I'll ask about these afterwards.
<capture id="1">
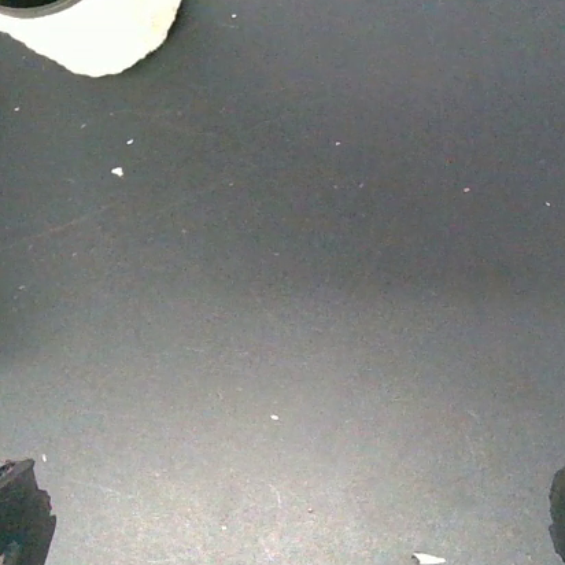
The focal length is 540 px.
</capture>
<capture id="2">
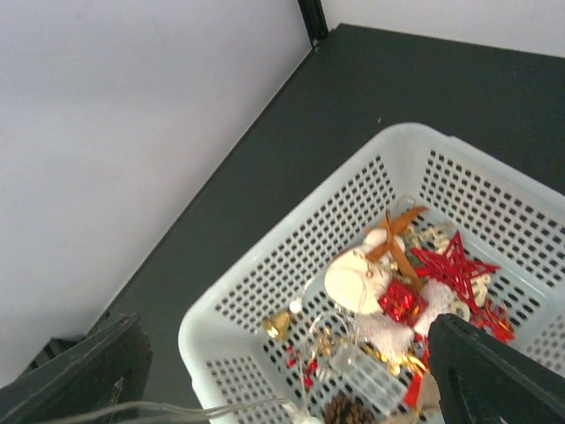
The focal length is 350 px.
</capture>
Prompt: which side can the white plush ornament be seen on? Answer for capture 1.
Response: left

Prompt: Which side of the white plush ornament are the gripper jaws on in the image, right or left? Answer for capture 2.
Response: left

